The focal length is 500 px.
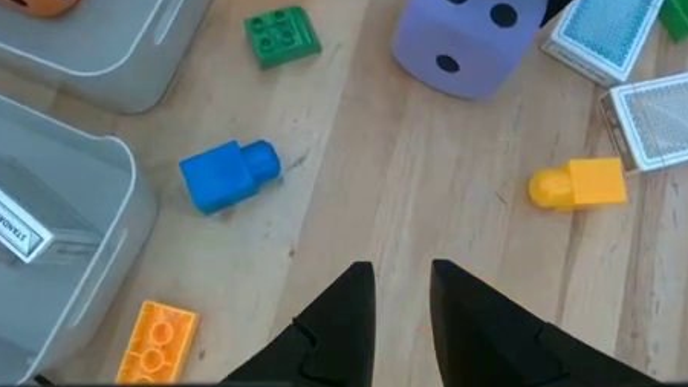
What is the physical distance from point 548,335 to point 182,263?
291 mm

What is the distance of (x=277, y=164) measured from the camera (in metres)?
0.322

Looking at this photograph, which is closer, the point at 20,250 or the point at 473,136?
the point at 20,250

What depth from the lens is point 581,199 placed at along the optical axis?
32.8 centimetres

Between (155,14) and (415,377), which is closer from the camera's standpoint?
(155,14)

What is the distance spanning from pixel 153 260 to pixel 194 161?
0.073 meters

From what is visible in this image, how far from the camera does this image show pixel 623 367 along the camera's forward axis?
0.060 m

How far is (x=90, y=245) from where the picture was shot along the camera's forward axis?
11.84 inches

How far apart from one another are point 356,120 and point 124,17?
18.1 centimetres

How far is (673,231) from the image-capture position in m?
0.362

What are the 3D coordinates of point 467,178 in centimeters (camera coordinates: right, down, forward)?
(8.9, -1.1, 35.5)

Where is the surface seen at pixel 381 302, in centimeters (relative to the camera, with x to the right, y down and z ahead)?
(2.5, 7.3, 33.2)

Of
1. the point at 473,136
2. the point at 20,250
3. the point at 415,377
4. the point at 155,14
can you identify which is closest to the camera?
the point at 20,250

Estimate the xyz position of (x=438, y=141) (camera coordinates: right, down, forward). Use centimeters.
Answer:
(6.8, -3.8, 35.9)

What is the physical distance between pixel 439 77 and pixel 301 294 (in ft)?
0.577

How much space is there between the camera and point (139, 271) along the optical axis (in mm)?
322

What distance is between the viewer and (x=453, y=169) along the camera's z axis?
356 mm

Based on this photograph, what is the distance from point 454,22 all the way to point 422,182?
0.113m

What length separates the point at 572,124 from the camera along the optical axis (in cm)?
37.2

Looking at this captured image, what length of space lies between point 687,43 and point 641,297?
215mm

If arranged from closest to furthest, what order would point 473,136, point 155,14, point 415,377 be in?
point 155,14
point 415,377
point 473,136

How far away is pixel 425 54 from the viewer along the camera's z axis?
0.324 metres

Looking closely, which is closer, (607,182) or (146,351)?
(146,351)
